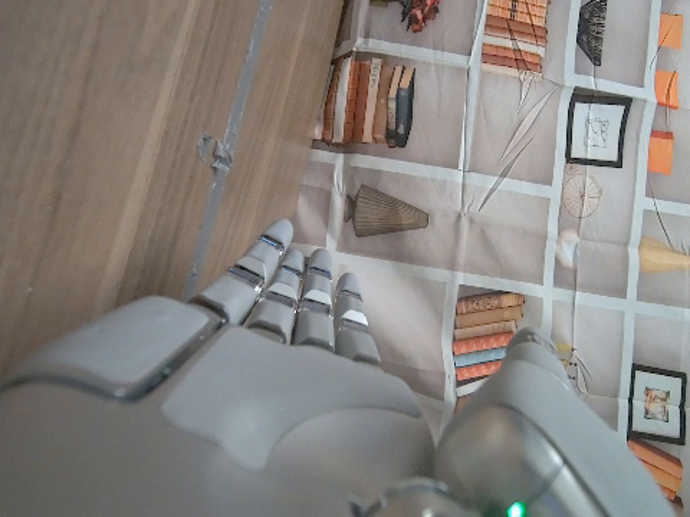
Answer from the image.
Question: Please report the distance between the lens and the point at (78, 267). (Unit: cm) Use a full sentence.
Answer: From where the picture was taken, the point at (78, 267) is about 15 cm away.

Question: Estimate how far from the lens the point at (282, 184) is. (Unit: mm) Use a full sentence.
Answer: From the lens, the point at (282, 184) is about 419 mm away.

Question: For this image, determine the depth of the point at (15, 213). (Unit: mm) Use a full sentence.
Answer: The point at (15, 213) appears at a camera distance of 116 mm.

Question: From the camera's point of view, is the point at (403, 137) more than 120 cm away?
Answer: No

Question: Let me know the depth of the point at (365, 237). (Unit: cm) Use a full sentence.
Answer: Looking through the camera, the point at (365, 237) is about 52 cm away.

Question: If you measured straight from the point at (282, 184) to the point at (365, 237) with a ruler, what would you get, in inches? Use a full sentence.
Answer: The segment joining the point at (282, 184) and the point at (365, 237) has a length of 6 in.

